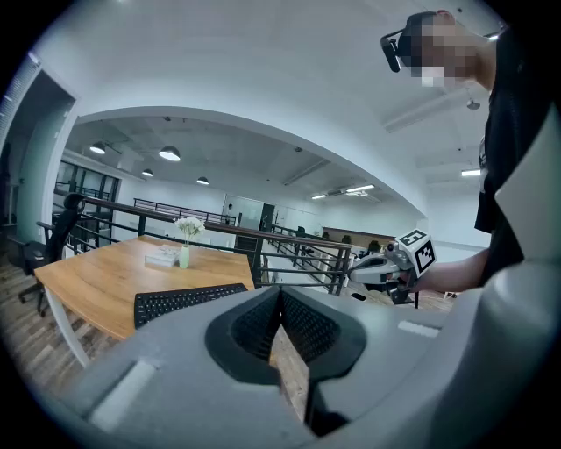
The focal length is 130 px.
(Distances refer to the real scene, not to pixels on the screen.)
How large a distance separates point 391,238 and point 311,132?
509.0 cm

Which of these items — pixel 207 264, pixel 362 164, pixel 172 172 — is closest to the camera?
pixel 207 264

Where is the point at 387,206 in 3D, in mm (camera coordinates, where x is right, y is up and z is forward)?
(4373, 663, 4510)

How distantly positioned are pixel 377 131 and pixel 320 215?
5001 mm

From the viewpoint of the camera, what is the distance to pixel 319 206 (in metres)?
6.72

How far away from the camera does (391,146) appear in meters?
2.06

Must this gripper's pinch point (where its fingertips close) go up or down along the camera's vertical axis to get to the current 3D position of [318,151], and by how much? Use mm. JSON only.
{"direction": "up", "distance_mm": 1016}

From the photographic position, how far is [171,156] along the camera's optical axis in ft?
7.72

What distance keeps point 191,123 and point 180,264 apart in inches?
161.47

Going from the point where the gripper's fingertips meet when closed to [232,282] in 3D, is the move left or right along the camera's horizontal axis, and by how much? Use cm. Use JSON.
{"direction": "left", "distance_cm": 27.3}

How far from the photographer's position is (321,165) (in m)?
4.18

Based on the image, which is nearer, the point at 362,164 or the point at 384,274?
the point at 384,274

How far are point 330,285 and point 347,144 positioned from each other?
211.6 cm

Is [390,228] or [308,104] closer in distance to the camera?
[308,104]

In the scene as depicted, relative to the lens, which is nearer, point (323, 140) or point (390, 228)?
point (323, 140)

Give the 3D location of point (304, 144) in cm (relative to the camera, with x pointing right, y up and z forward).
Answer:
(30.5, 100.5, 153.1)

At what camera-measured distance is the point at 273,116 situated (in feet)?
4.24

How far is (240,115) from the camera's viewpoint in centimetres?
117.2

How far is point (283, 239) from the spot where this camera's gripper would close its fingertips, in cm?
135.1

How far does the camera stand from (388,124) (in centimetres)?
176.4

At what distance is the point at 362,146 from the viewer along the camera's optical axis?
5.821 ft

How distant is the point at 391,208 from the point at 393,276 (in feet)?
19.60

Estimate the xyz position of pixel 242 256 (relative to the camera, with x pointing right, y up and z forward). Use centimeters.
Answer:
(-35.4, -31.3, 117.3)

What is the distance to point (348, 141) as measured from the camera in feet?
5.47

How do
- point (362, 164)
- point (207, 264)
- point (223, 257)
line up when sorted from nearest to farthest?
1. point (207, 264)
2. point (223, 257)
3. point (362, 164)

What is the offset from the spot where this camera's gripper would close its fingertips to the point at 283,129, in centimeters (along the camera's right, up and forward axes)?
(2.5, 113.0, 122.5)

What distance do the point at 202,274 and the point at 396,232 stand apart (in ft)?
19.72
